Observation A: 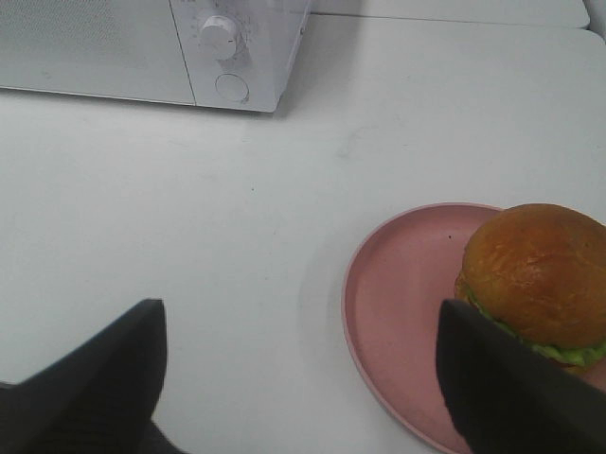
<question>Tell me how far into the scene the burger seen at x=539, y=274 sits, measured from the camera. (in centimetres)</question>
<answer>Approx. 29.2 centimetres</answer>
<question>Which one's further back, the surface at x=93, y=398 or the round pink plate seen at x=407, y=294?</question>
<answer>The round pink plate seen at x=407, y=294</answer>
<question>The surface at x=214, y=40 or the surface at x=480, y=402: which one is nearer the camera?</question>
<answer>The surface at x=480, y=402</answer>
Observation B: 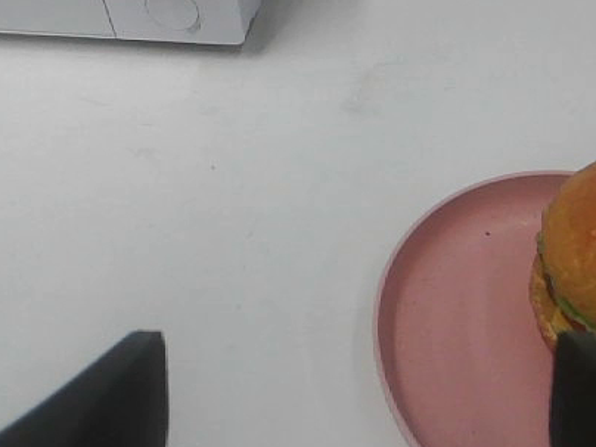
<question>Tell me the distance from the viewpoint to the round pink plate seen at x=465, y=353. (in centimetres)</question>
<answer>Approx. 37.3 centimetres</answer>
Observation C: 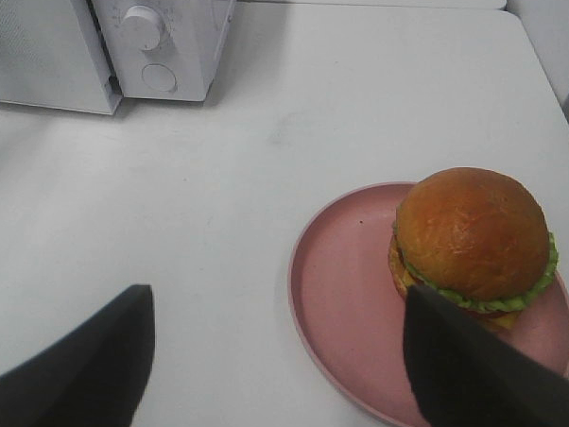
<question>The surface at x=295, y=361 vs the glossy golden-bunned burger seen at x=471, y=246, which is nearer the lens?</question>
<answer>The glossy golden-bunned burger seen at x=471, y=246</answer>
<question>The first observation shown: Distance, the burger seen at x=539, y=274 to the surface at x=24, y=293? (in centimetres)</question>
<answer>Approx. 40.3 centimetres</answer>
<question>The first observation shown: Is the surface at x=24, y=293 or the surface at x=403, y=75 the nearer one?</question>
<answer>The surface at x=24, y=293</answer>
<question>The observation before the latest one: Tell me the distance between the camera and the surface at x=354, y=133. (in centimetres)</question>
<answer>Approx. 48.2 centimetres</answer>
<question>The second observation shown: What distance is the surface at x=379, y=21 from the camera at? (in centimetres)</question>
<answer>Approx. 55.1 centimetres</answer>
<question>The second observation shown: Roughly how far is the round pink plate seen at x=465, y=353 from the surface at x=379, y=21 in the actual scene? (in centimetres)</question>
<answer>Approx. 28.4 centimetres</answer>
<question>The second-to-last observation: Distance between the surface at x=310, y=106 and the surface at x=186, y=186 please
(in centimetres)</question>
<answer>Approx. 10.2 centimetres</answer>
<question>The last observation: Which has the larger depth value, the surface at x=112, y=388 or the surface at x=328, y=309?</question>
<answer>The surface at x=328, y=309</answer>
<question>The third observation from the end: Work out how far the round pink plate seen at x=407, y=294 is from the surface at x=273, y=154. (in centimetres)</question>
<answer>Approx. 20.8 centimetres</answer>
